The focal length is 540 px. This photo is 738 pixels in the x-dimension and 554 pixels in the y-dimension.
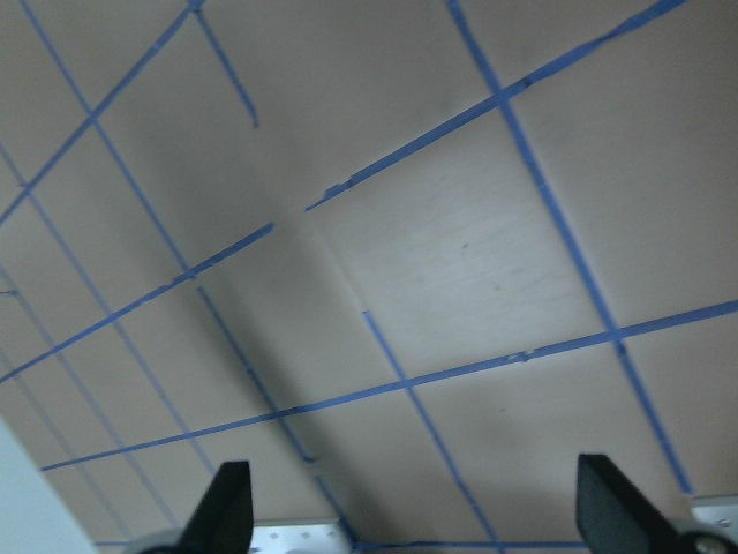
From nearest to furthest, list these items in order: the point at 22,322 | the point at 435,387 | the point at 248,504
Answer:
1. the point at 248,504
2. the point at 435,387
3. the point at 22,322

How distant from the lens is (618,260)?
46.7 cm

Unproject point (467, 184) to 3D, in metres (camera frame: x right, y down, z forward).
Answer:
(0.090, -0.087, 0.504)

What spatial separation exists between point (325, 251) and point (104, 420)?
2.358ft

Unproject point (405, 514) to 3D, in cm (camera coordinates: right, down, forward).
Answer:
(4.7, 32.5, 73.7)

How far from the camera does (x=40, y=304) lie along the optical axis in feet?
3.234

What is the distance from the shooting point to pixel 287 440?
2.605ft

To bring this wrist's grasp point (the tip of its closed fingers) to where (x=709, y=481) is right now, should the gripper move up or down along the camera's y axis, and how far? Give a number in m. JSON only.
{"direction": "down", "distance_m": 0.137}

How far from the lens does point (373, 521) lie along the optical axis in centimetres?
77.6

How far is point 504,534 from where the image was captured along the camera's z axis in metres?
0.663

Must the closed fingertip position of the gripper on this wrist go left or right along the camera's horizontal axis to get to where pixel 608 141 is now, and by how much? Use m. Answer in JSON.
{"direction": "right", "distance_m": 0.180}

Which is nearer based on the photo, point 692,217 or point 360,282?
point 692,217

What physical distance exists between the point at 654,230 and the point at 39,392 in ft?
3.991

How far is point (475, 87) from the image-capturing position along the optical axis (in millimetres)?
465

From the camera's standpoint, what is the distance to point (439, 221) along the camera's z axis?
0.533 meters

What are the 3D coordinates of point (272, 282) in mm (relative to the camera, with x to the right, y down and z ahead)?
(-125, 6, 678)

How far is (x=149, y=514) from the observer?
113.8 centimetres

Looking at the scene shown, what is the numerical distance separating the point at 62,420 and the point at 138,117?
2.599ft

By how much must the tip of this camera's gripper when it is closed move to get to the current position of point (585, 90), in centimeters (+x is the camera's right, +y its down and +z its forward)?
(15.8, -20.6, 26.6)

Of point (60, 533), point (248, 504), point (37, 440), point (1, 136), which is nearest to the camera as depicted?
point (248, 504)

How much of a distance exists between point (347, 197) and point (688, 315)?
0.340 m

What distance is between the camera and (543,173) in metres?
0.467

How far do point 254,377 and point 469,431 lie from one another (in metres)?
0.322

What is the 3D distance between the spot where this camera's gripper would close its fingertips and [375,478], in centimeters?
61.6

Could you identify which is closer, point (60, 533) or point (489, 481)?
point (489, 481)

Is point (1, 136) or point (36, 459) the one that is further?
point (36, 459)

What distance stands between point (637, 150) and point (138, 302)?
0.719 meters
